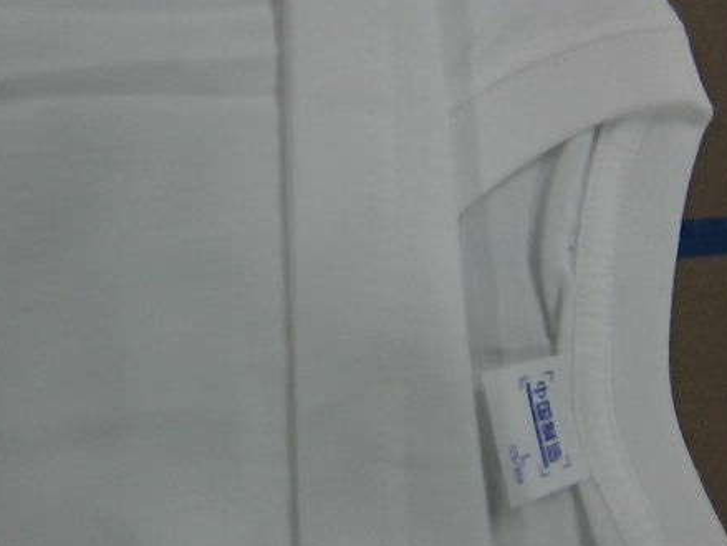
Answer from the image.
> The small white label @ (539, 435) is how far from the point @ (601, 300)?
about 3.6 cm
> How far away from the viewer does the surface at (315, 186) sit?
about 16.7 cm
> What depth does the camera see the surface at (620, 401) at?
about 18.6 cm
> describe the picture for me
a close-up of a folded white shirt with its neck opening to the right and a small tag with blue print inside, lying on a brown surface.
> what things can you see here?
a folded white garment with a printed tag, a brown surface and a blue strip.
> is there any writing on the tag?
yes, there's blue writing on it.
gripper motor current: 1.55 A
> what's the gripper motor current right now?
1.55 A
